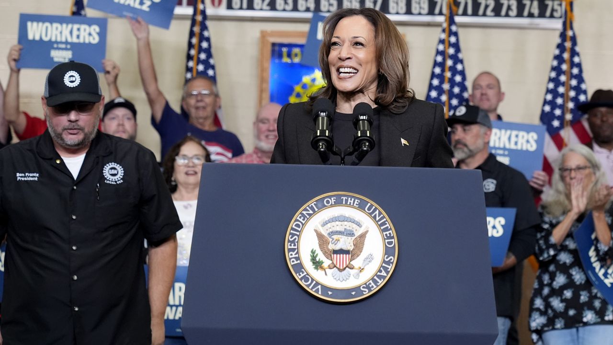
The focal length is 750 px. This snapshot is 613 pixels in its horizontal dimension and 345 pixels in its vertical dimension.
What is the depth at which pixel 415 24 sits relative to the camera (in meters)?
6.98

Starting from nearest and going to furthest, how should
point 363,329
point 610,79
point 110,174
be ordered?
point 363,329 → point 110,174 → point 610,79

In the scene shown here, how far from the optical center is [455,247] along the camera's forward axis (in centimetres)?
157

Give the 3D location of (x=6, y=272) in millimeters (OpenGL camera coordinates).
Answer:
(-1086, -362, -2723)

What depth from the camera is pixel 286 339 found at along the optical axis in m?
1.50

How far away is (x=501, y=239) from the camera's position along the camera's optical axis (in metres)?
4.15

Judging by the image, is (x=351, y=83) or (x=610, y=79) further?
(x=610, y=79)

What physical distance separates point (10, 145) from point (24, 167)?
0.12 m

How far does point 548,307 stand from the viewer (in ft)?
13.8

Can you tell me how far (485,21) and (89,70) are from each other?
491cm

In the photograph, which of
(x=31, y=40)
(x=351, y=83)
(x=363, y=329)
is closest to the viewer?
(x=363, y=329)

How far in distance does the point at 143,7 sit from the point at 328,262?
428cm

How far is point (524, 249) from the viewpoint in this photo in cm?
437

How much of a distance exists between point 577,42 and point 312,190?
5851 millimetres

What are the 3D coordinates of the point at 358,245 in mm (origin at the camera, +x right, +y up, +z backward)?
(106, -148, -1534)

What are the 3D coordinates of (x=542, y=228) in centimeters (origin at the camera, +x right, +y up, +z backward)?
(139, -33, -443)

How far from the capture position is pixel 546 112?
6406 mm

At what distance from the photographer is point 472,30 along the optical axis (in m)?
7.04

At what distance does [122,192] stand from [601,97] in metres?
4.10

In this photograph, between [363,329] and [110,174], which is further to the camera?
[110,174]

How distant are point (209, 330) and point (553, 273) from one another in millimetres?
3223

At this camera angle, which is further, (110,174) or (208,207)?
(110,174)

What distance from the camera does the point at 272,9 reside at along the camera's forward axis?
6910mm
